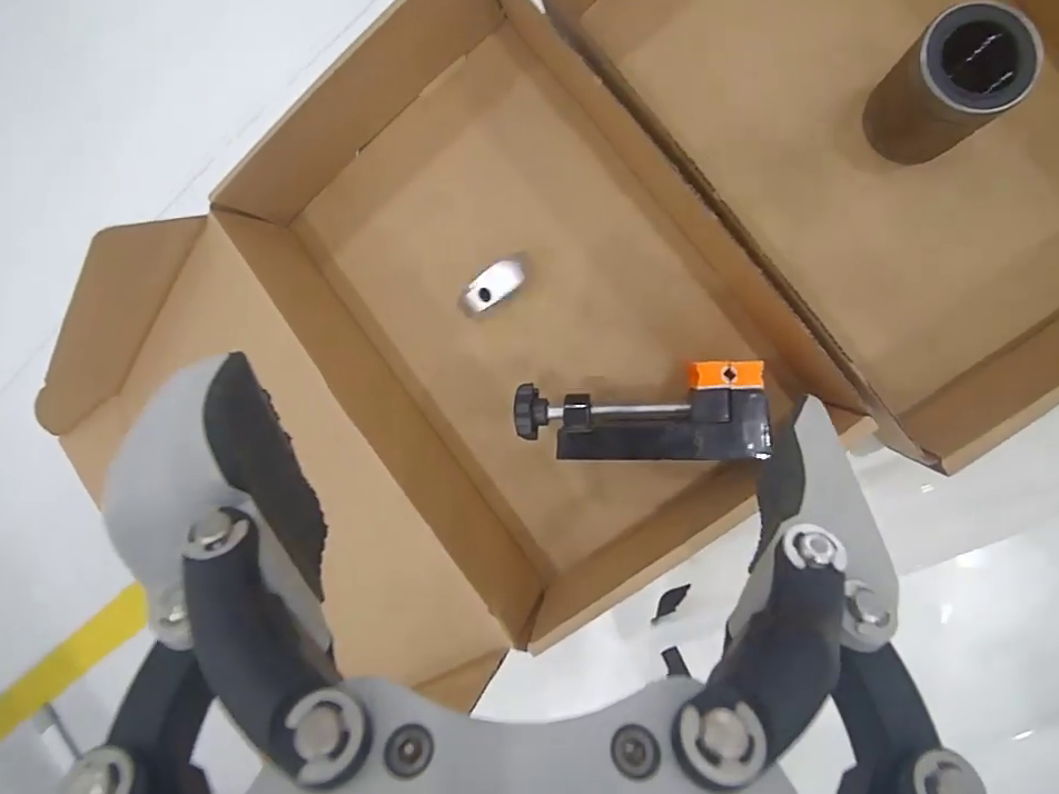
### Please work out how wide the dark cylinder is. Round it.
Roughly 0.05 m.

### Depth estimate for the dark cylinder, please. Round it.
Roughly 0.23 m.

